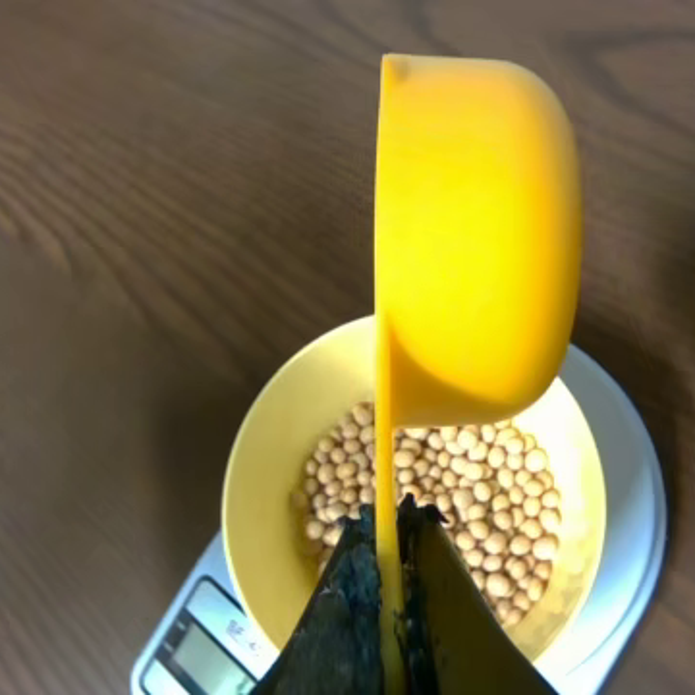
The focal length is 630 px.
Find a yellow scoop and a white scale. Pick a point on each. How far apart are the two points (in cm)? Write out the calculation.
Yellow scoop: pixel (477, 161), depth ≈ 9.4 cm
White scale: pixel (207, 657), depth ≈ 25.4 cm
Offset in the image plane ≈ 17.6 cm
Depth offset = 25.4 − 9.4 = 16.0 cm
Distance = √(offset in the image plane² + depth offset²) = √(17.6² + 16.0²) = 23.8 cm
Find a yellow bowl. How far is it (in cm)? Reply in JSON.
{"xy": [323, 383], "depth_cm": 22.7}
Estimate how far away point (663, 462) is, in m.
0.25
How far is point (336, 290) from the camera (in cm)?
32.0
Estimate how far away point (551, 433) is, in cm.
21.1
